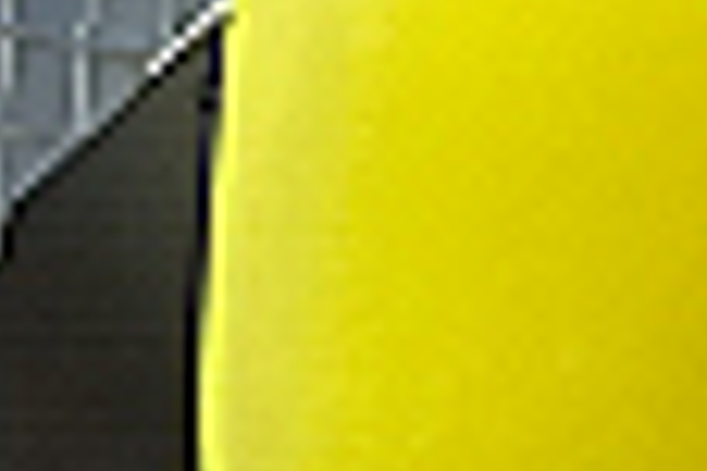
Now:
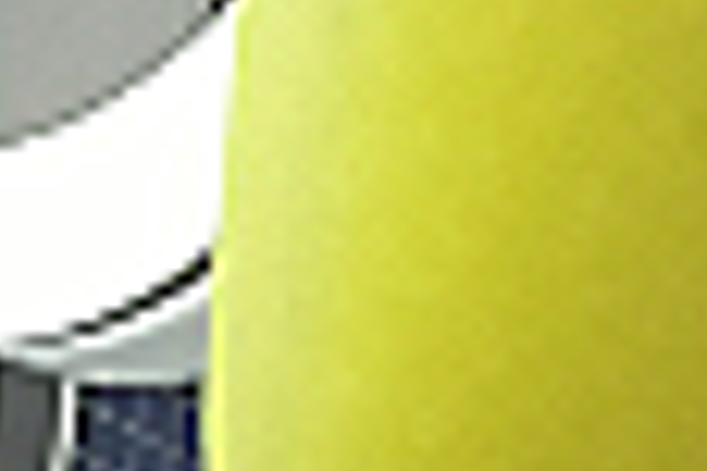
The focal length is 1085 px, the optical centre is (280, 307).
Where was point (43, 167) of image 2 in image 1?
out of view
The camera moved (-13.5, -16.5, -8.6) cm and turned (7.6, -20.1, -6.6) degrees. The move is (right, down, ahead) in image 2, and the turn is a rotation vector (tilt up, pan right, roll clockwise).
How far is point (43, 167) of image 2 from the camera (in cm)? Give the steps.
In image 1: out of view, so can't triangulate
Estimated depth: about 41.7 cm
